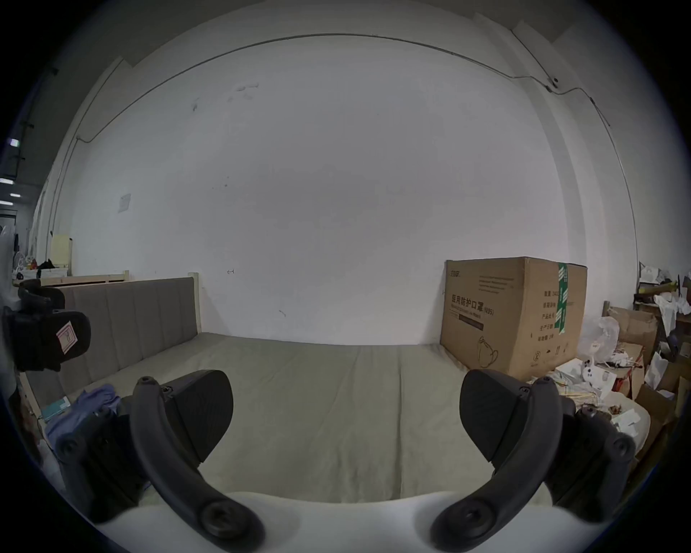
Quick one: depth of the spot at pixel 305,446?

370mm

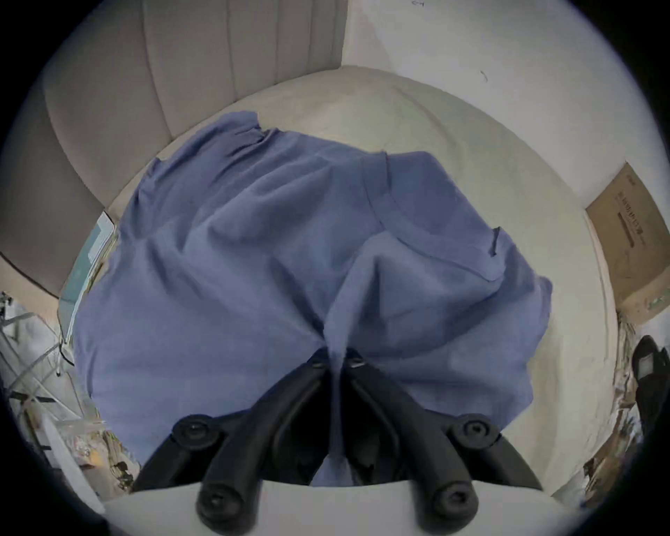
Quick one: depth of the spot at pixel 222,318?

126mm

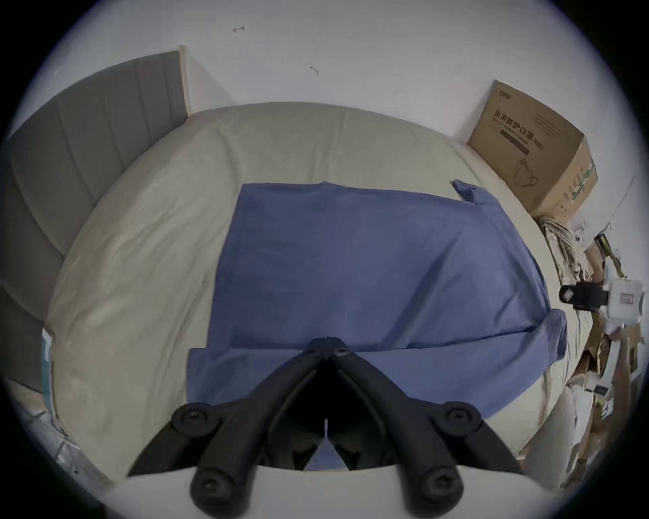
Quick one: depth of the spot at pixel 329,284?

199mm

